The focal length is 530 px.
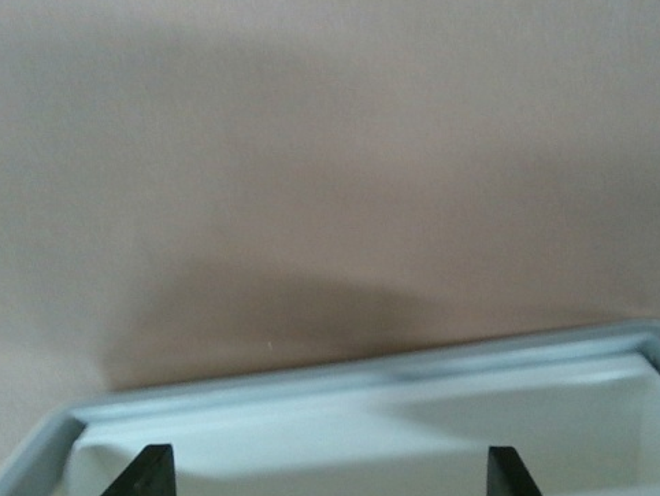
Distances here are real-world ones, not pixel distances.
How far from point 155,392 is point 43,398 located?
0.210 feet

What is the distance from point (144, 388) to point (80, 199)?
0.313ft

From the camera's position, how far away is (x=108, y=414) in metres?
0.25

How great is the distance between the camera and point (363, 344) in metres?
0.24

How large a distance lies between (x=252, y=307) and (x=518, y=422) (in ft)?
0.41

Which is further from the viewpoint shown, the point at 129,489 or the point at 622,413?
the point at 622,413

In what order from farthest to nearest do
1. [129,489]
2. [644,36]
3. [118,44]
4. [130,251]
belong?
[130,251], [118,44], [644,36], [129,489]

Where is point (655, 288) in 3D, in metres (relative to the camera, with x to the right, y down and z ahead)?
(0.135, 0.017, 0.211)

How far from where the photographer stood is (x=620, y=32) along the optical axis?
17.8 centimetres

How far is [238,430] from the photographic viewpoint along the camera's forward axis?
0.23m

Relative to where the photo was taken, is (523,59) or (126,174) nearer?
(523,59)

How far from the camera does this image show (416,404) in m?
0.22

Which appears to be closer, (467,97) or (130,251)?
(467,97)

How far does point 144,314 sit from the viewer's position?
0.24m

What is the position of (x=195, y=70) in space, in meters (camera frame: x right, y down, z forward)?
(-0.049, -0.064, 0.199)

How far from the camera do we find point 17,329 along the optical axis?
0.832ft

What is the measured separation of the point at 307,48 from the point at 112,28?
7.0 cm

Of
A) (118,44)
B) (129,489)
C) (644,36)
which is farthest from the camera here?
(118,44)

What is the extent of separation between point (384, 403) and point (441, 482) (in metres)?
0.05

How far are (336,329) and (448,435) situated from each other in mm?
67

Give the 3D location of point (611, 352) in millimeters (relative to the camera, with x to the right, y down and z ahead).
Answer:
(117, 43, 210)

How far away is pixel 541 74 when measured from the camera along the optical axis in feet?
0.61

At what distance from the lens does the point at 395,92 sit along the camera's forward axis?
194 mm
